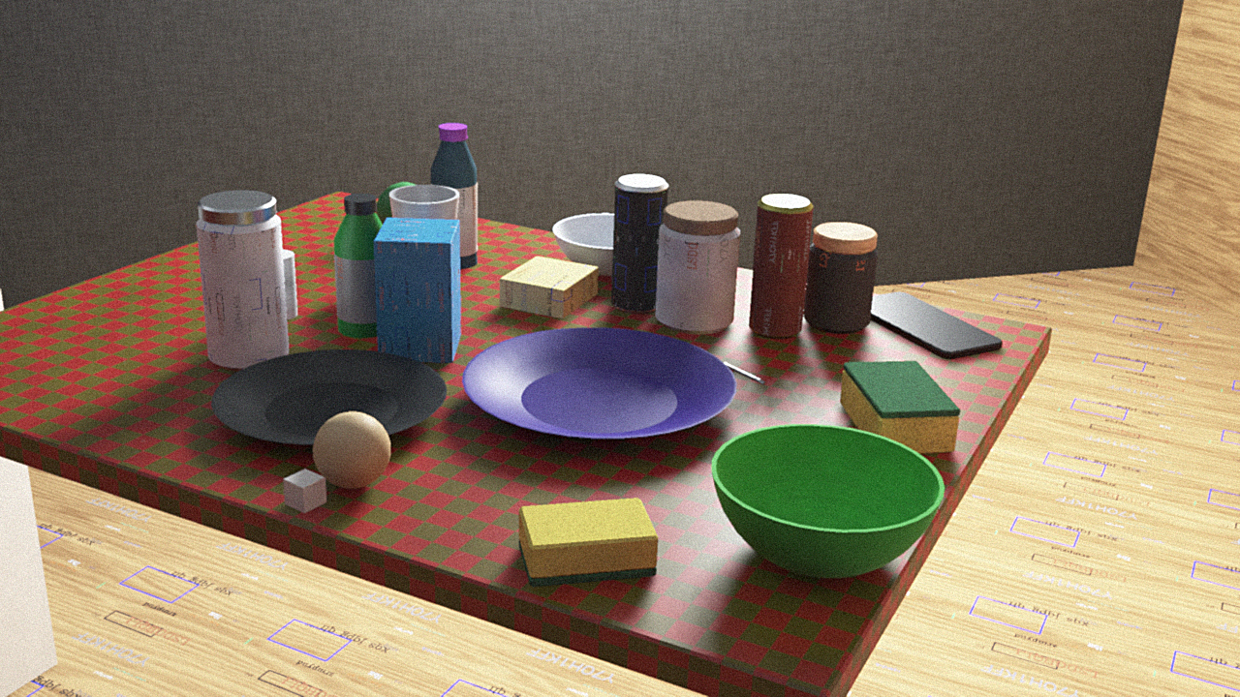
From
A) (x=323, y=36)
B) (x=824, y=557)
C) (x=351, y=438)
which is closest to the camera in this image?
(x=824, y=557)

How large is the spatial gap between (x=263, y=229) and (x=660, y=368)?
0.37 m

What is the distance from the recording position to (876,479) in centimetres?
96.2

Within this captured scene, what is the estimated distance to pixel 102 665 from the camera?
2301 millimetres

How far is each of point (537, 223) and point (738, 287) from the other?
245.7 cm

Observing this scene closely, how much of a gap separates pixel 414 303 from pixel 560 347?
0.14 m

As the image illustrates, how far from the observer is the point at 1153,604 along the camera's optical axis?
8.509ft

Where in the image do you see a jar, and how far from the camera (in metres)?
[697,267], 1.272 metres

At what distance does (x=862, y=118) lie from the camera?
13.260 ft

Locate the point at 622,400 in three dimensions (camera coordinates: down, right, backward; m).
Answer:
(0.045, 0.002, -1.144)

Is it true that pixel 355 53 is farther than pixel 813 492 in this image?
Yes

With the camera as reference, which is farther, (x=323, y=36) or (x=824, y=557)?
(x=323, y=36)

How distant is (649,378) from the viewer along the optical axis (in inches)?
46.81

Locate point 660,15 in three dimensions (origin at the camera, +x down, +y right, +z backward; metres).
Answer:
(-0.938, 0.113, -3.727)

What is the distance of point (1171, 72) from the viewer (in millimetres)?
4313

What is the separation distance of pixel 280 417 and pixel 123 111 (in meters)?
2.59

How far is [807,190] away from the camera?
4076 mm

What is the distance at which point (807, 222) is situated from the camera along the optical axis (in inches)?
49.57
